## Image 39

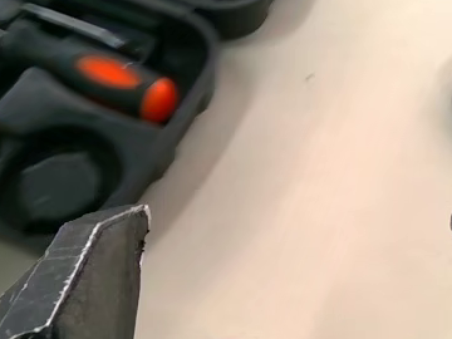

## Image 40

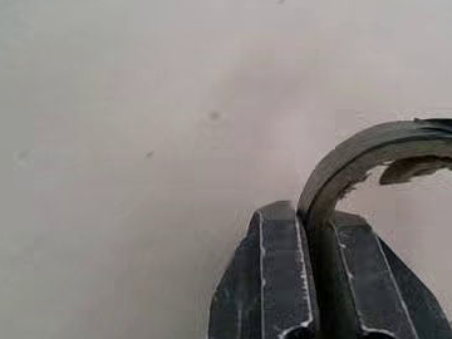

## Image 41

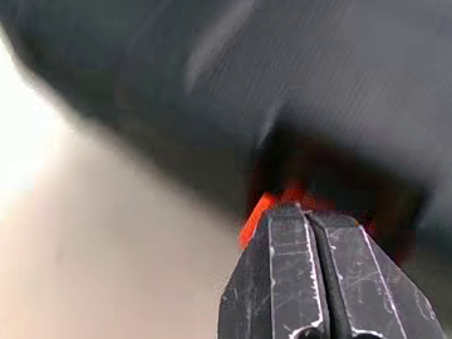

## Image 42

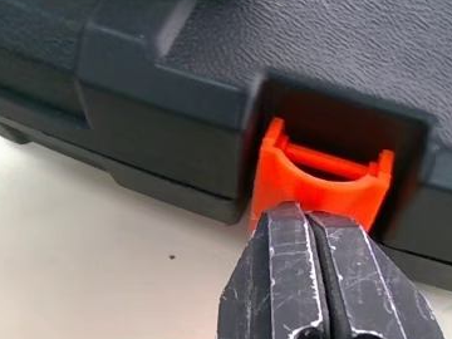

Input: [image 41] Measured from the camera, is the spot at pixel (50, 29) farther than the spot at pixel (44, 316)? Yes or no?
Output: No.
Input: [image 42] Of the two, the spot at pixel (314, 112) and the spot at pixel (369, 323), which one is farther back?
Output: spot at pixel (314, 112)
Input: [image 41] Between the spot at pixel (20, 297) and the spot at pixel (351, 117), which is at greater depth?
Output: spot at pixel (20, 297)
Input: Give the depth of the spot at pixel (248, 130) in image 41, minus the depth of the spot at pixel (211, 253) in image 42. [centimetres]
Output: -3.9
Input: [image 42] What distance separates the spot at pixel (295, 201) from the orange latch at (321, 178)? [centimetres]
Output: 0.7
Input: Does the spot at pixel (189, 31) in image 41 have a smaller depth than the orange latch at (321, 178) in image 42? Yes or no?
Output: No.
